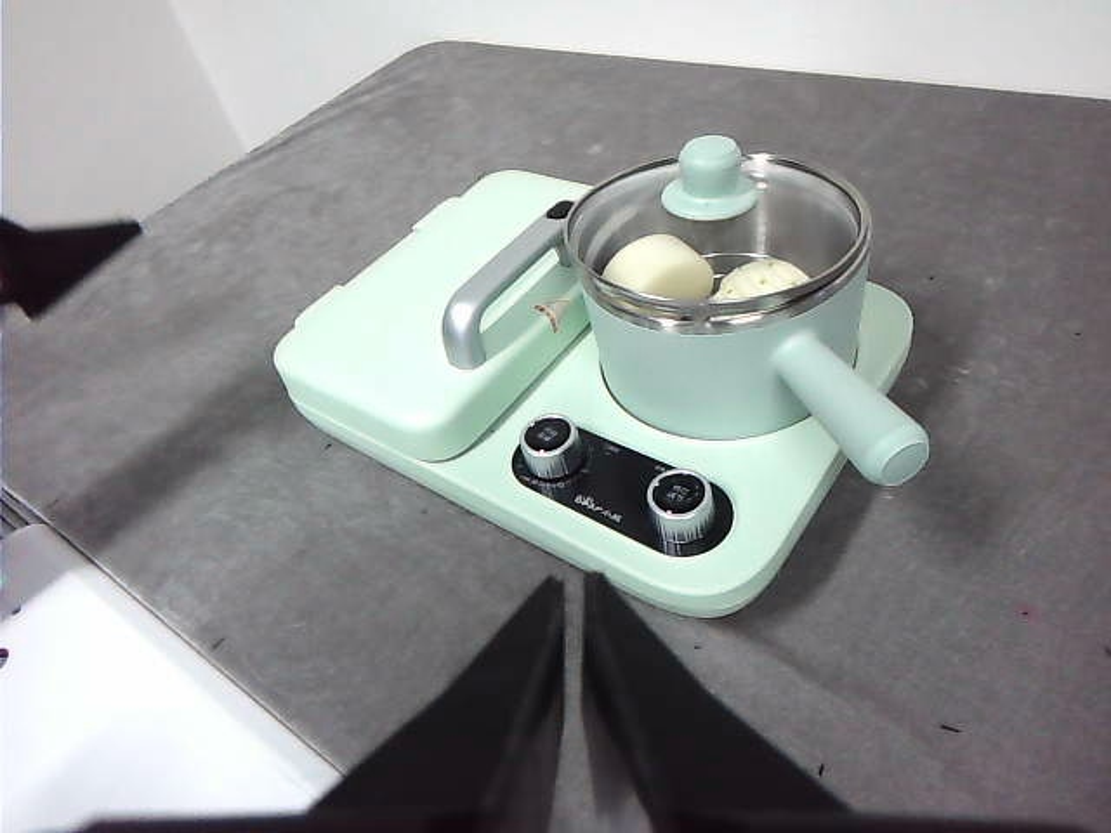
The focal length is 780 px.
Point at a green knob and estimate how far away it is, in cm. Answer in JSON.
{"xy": [710, 174], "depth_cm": 39.1}
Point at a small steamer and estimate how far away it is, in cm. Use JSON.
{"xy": [721, 358], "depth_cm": 38.8}
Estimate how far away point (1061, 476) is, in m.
0.441
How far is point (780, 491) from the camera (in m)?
0.404
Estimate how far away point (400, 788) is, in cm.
7.0
